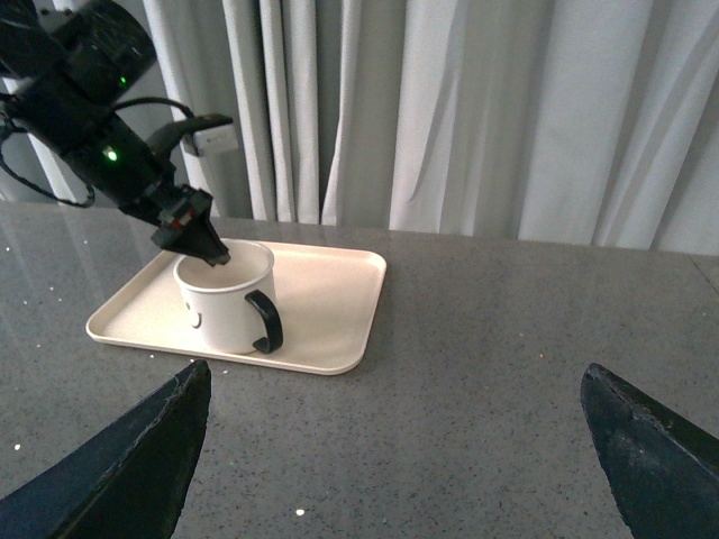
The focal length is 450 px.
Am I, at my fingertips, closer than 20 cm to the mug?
no

